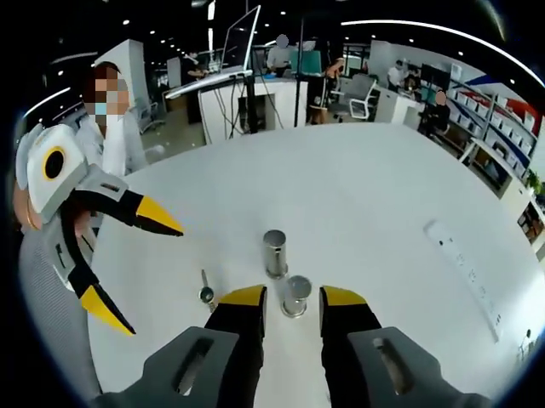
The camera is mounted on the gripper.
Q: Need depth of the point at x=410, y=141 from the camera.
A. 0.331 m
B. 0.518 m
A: B
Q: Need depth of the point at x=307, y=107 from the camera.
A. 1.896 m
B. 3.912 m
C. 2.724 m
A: A
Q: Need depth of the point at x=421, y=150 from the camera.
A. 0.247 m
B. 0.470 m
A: B
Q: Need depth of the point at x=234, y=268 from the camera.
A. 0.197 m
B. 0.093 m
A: A
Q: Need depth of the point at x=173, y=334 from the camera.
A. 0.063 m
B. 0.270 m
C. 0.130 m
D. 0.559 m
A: C
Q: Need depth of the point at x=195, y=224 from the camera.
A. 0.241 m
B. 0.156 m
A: A
